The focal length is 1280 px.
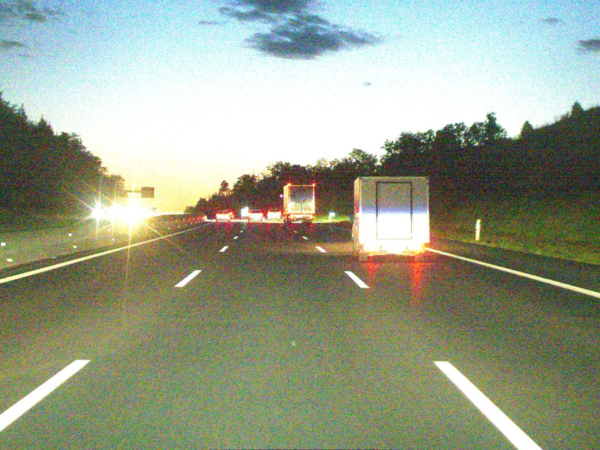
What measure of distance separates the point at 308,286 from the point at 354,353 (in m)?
10.6

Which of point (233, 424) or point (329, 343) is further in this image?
point (329, 343)

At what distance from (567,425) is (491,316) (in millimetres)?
8708

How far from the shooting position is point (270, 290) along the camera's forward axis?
914 inches

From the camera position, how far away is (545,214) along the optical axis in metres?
68.3

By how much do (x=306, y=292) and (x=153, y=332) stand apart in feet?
23.4

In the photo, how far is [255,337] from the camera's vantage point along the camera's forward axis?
1497 centimetres

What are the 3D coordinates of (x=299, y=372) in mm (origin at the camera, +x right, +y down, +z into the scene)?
(-3, 1350, 11840)

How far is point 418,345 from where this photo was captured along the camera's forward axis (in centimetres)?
1422

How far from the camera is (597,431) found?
8.89m

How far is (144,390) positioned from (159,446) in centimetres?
253

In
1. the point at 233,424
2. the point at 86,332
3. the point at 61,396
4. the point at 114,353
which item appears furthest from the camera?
the point at 86,332

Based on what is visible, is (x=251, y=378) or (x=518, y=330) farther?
(x=518, y=330)

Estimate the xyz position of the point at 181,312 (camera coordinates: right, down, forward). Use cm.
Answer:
(-172, 127, 1868)

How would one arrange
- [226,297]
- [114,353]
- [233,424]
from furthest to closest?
[226,297] > [114,353] > [233,424]

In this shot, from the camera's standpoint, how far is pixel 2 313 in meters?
17.9

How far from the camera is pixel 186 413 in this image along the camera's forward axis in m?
9.59

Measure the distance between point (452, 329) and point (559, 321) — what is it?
182 cm

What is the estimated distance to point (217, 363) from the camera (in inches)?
497

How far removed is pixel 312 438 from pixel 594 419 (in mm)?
2166

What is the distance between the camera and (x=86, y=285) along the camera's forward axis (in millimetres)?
24385

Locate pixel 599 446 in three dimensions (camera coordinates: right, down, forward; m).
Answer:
(1.94, 1.42, 8.32)

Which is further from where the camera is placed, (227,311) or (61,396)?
(227,311)
